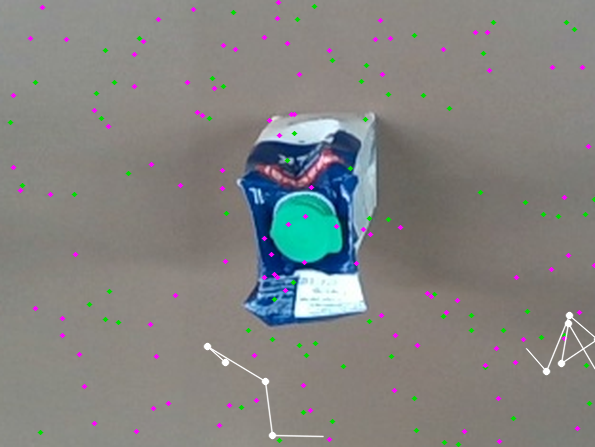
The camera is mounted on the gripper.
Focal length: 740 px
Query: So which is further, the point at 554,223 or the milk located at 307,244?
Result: point at 554,223
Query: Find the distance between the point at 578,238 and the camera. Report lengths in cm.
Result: 53.2
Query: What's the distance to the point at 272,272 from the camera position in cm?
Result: 36.4
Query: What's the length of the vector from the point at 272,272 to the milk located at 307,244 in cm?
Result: 2.5
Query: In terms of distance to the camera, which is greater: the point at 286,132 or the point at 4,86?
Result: point at 4,86
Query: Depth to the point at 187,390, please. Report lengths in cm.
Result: 60.9
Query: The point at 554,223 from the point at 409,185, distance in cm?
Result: 11.0
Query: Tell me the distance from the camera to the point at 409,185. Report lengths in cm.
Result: 53.4
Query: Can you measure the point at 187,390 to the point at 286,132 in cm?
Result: 26.5
